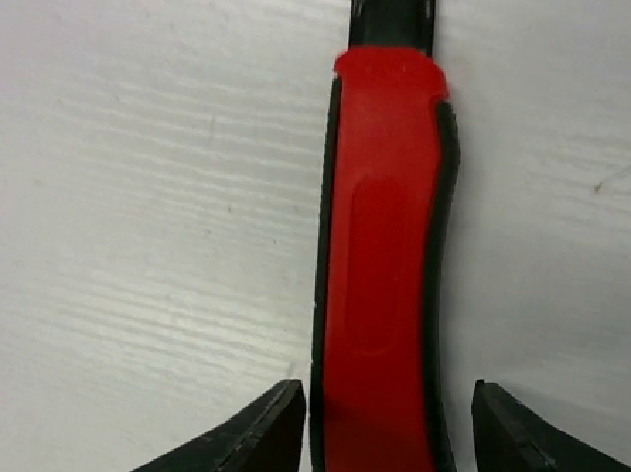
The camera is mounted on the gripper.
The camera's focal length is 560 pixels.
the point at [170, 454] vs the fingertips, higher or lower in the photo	lower
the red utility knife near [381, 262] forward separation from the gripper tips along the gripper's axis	1.5 centimetres
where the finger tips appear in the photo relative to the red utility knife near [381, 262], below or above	below
